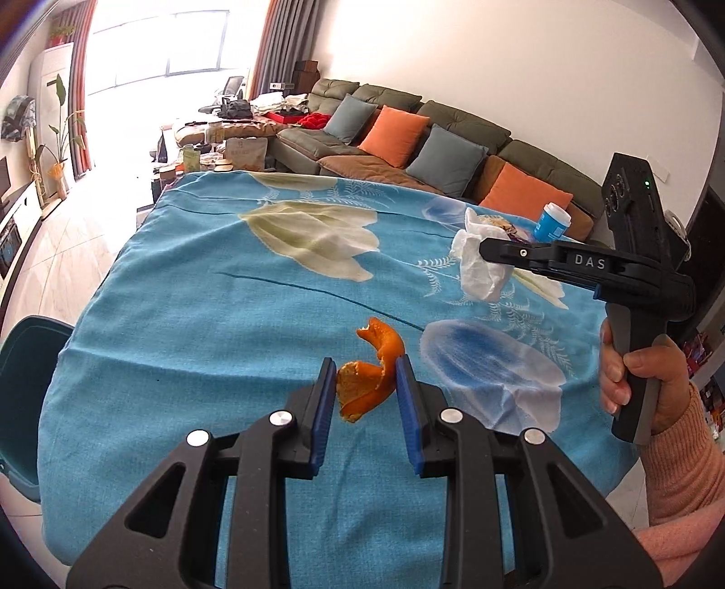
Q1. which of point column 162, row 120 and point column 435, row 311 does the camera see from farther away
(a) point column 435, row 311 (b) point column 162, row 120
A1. b

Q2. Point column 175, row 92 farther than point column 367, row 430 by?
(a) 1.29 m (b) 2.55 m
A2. b

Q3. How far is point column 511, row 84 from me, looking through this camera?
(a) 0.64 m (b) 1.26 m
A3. b

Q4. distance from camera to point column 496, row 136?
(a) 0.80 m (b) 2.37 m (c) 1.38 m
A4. c

